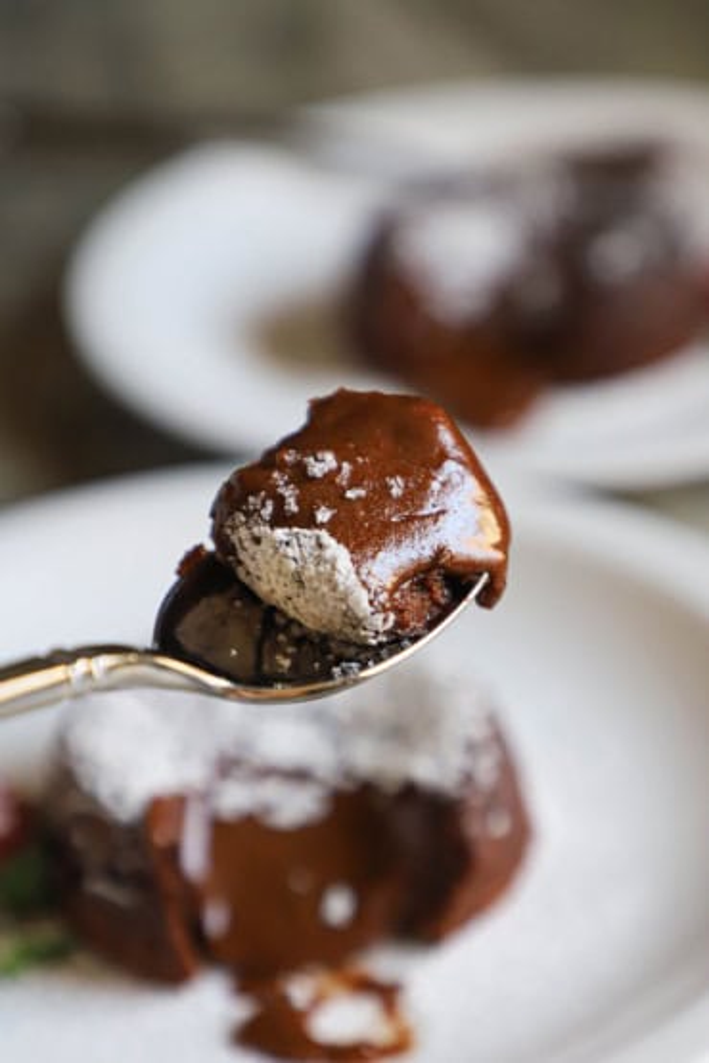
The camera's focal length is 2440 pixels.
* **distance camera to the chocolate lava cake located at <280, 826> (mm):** 398
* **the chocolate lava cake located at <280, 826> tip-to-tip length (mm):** 77
